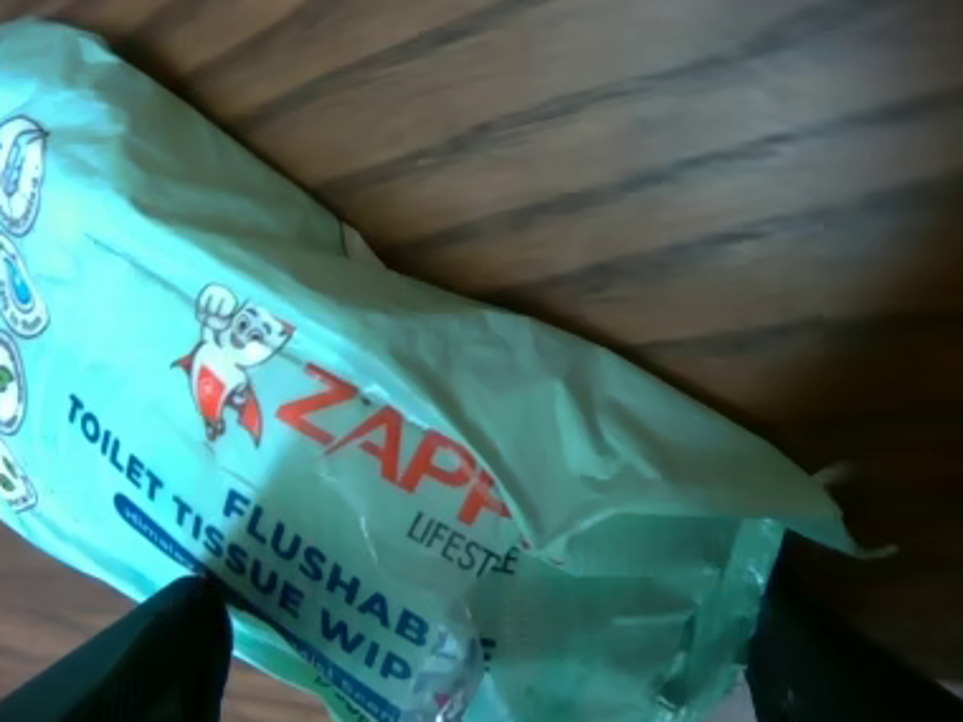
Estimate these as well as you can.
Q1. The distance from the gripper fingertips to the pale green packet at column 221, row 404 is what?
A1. 1.6 inches

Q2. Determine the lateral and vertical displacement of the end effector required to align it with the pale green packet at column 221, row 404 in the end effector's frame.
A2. 1.2 inches left and 1.0 inches up

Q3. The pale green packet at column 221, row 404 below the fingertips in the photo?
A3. no

